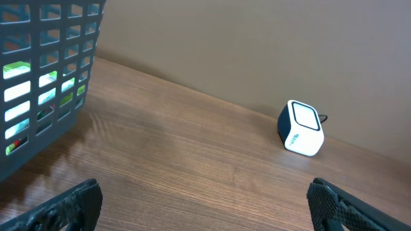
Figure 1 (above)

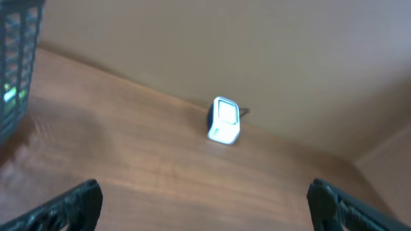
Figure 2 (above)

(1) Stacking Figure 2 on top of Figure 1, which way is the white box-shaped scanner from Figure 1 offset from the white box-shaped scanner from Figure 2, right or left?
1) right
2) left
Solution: 1
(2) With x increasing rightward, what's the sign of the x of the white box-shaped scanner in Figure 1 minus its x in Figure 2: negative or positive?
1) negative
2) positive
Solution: 2
